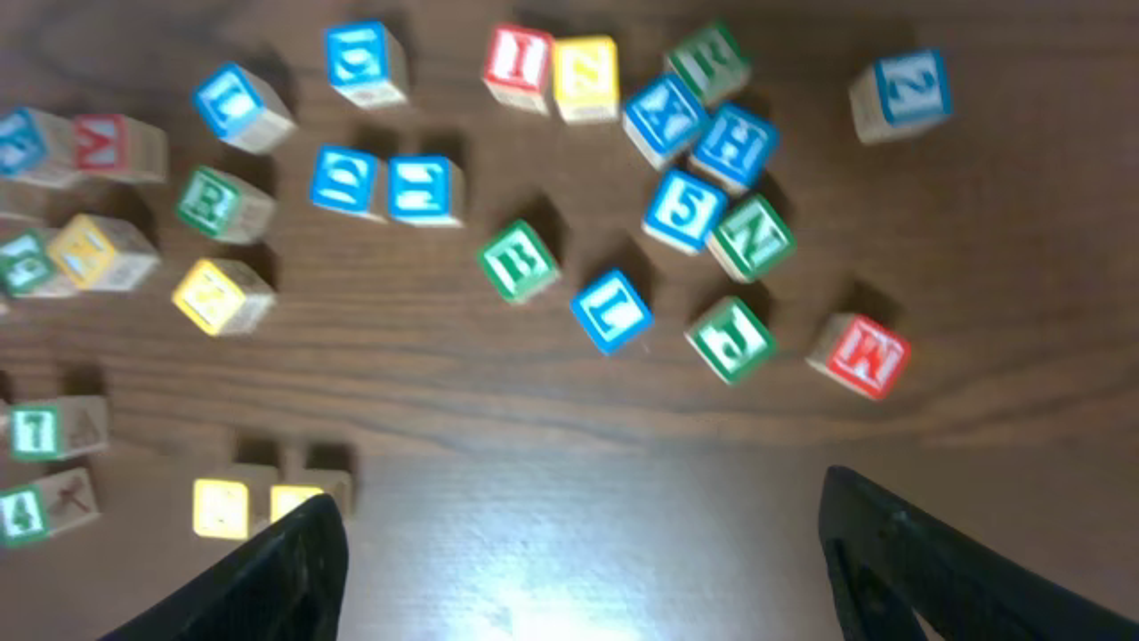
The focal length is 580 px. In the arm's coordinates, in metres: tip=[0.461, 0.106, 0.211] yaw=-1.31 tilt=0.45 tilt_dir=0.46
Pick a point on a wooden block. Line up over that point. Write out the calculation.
Wooden block: at (223, 294)
Where the gripper would land: (605, 387)
Error right in the picture ≈ -0.200 m
Error up in the picture ≈ 0.049 m
Picture right, in the arm's axes = (cos(yaw), sin(yaw)) = (cos(-1.31), sin(-1.31)) = (0.258, -0.966)
Picture up, in the arm's axes = (-sin(yaw), cos(yaw)) = (0.966, 0.258)
Move = error right × picture right + error up × picture up = -0.200 × (0.258, -0.966) + 0.049 × (0.966, 0.258) = (-0.004, 0.206) m
Target = tip + move = (0.461, 0.106) + (-0.004, 0.206) = (0.457, 0.312) m
Distance to move = √((-0.004)² + 0.206²) = 0.206 m
Lined up before the move (within 0.02 m)? 0.206 ≥ 0.02, so no
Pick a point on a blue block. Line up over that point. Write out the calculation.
Blue block: at (611, 310)
Where the gripper would land: (605, 387)
Error right in the picture ≈ 0.004 m
Error up in the picture ≈ 0.040 m
Picture right, in the arm's axes = (cos(yaw), sin(yaw)) = (cos(-1.31), sin(-1.31)) = (0.258, -0.966)
Picture up, in the arm's axes = (-sin(yaw), cos(yaw)) = (0.966, 0.258)
Move = error right × picture right + error up × picture up = 0.004 × (0.258, -0.966) + 0.040 × (0.966, 0.258) = (0.040, 0.006) m
Target = tip + move = (0.461, 0.106) + (0.040, 0.006) = (0.501, 0.112) m
Distance to move = √(0.040² + 0.006²) = 0.040 m
Lined up before the move (within 0.02 m)? 0.040 ≥ 0.02, so no
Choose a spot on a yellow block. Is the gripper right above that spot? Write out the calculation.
Yellow block: at (219, 495)
Where the gripper would land: (605, 387)
Error right in the picture ≈ -0.204 m
Error up in the picture ≈ -0.058 m
Picture right, in the arm's axes = (cos(yaw), sin(yaw)) = (cos(-1.31), sin(-1.31)) = (0.258, -0.966)
Picture up, in the arm's axes = (-sin(yaw), cos(yaw)) = (0.966, 0.258)
Move = error right × picture right + error up × picture up = -0.204 × (0.258, -0.966) + (-0.058) × (0.966, 0.258) = (-0.109, 0.182) m
Target = tip + move = (0.461, 0.106) + (-0.109, 0.182) = (0.352, 0.288) m
Distance to move = √((-0.109)² + 0.182²) = 0.212 m
Lined up (within 0.02 m)? 0.212 ≥ 0.02, so no
